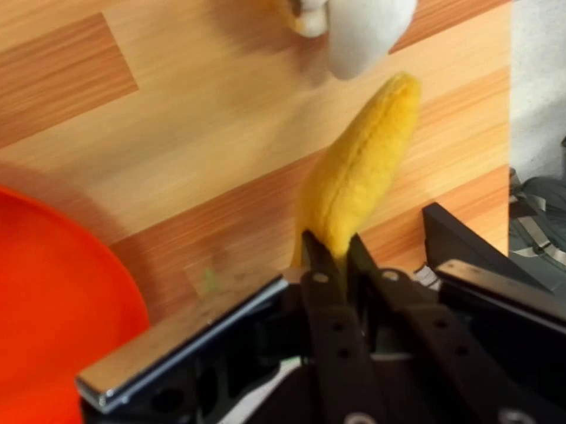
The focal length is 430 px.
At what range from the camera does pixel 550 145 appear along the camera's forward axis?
108.6 cm

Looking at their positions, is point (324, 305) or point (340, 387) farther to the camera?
point (324, 305)

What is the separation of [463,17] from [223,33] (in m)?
0.12

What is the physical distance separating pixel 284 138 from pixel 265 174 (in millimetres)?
20

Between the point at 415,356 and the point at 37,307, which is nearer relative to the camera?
the point at 415,356

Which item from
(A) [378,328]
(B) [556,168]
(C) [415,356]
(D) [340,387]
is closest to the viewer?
(D) [340,387]

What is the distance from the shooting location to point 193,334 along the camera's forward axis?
9.9 cm

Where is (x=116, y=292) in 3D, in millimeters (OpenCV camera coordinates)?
(-85, 41, 216)

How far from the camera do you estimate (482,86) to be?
0.23 m

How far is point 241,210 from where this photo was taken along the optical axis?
22.0cm

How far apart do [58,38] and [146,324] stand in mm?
136

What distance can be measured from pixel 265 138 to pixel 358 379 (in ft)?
0.47

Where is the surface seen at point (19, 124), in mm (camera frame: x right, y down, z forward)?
(-104, -35, 167)

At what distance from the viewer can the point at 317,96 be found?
20.3 centimetres

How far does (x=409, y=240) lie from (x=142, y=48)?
187 millimetres

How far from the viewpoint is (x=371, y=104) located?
0.16 meters

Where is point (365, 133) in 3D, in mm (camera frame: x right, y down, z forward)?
(30, -28, 158)

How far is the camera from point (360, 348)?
0.09m

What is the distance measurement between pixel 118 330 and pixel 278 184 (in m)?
0.12

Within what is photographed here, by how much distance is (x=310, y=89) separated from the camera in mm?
200

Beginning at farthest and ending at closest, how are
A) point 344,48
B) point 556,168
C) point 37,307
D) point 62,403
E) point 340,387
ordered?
point 556,168 → point 62,403 → point 37,307 → point 344,48 → point 340,387

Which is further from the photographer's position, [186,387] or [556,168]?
[556,168]

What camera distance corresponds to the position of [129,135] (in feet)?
0.60
